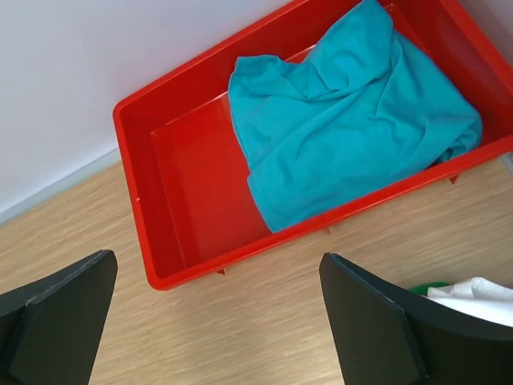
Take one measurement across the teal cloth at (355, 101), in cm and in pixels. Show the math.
Real size: about 25.8 cm
Edge pixels: (242, 149), (436, 67)
Apparent size = sqrt((436 - 242)^2 + (149 - 67)^2) = 211 px
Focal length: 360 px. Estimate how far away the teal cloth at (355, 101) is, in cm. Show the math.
Distance from the camera = focal length * real size / apparent size = 360 * 25.8 / 211 = 44.0 cm
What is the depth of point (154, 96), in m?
0.52
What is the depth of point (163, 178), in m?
0.55
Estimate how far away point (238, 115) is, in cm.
52.5
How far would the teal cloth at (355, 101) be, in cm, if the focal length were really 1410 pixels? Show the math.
Distance from the camera = focal length * real size / apparent size = 1410 * 25.8 / 211 = 172.4 cm
